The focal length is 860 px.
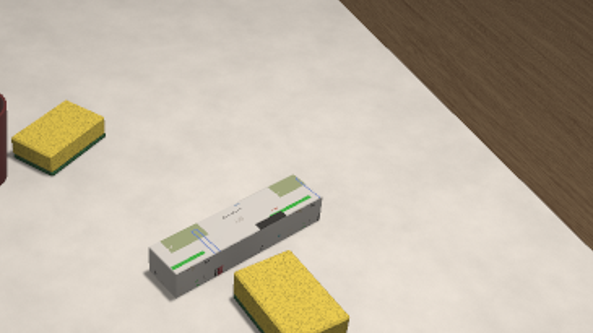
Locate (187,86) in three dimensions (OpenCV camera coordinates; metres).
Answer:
(-0.142, -0.104, 1.117)

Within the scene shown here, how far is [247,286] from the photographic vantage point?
807 mm

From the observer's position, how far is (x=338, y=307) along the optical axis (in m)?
0.797

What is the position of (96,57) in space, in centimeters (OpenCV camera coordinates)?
(-27.1, -14.8, 115.4)

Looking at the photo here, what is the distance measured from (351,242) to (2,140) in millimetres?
387

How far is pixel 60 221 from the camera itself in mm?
901

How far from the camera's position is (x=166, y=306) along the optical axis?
0.825 metres

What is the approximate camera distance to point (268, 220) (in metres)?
0.881

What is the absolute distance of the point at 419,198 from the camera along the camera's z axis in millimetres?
982

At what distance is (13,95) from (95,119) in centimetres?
15.0

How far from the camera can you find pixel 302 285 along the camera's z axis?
2.675 feet

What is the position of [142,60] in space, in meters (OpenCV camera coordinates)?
(-0.209, -0.143, 1.157)

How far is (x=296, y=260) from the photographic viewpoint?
83.9 cm

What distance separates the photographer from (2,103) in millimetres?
904
